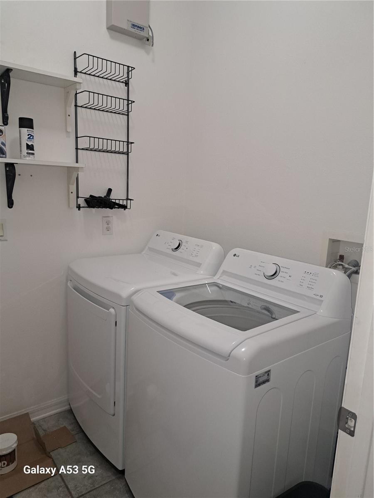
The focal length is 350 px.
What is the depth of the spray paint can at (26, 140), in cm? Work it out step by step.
Opposite edges: (25, 117), (28, 159)
True size ~ 21.0 cm
Size in pixels = sqrt((28 - 25)**2 + (159 - 117)**2) = 42 px
Depth = focal length * true size / size in pixels = 350 * 21.0 / 42 = 175.0 cm
